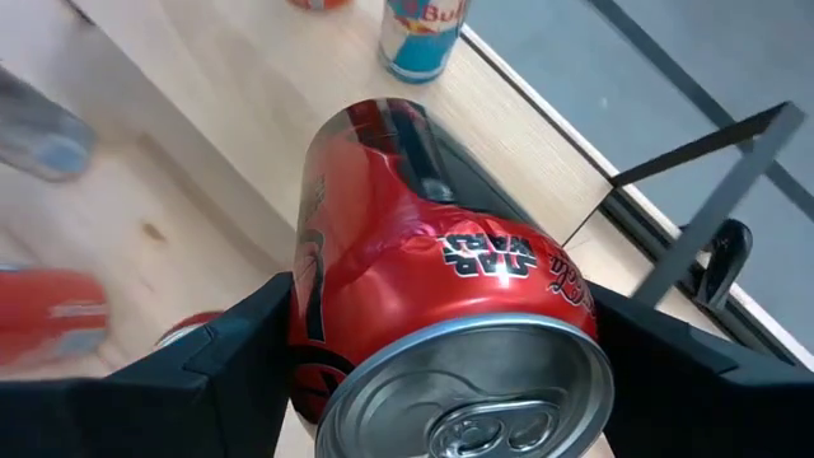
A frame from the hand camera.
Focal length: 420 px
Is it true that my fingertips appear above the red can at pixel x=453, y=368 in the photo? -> yes
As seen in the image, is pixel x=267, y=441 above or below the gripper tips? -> below
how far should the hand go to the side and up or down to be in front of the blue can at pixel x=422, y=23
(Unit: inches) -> left by 0.0 inches, up by 3.2 inches
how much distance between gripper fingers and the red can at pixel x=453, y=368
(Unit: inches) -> 1.7 inches
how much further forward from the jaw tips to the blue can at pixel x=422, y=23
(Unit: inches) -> 6.8 inches
